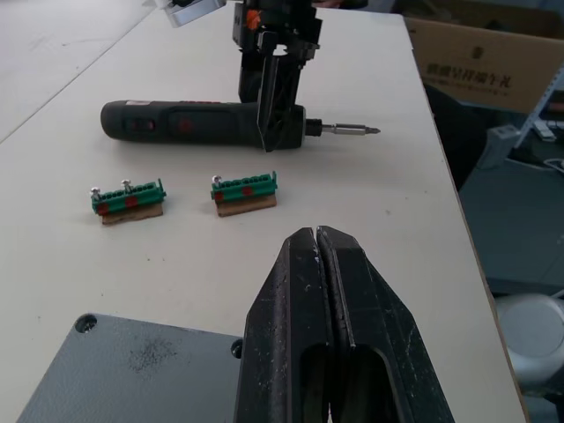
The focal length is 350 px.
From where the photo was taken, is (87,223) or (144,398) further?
(87,223)

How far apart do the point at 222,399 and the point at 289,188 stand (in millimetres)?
178

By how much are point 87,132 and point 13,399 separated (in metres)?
0.229

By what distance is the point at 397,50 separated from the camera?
47.6 cm

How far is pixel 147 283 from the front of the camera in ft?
0.695

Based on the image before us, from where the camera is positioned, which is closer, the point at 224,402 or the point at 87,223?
the point at 224,402

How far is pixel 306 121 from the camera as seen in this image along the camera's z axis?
0.288 metres

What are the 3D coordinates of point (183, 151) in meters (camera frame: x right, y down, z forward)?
(-0.087, -0.052, 0.302)

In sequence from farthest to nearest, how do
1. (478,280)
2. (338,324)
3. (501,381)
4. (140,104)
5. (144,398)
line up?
(140,104)
(478,280)
(501,381)
(144,398)
(338,324)

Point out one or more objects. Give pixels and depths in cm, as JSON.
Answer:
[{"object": "lid", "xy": [131, 370], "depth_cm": 12.3}]

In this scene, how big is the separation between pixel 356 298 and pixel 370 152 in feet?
0.868

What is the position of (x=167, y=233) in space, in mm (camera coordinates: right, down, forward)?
(-80, 16, 239)

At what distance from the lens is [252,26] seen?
238mm

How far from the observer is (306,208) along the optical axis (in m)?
0.260

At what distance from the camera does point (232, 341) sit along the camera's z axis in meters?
0.131

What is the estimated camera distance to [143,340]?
0.427 feet

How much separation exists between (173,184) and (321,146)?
0.132 meters

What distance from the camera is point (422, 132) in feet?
1.108
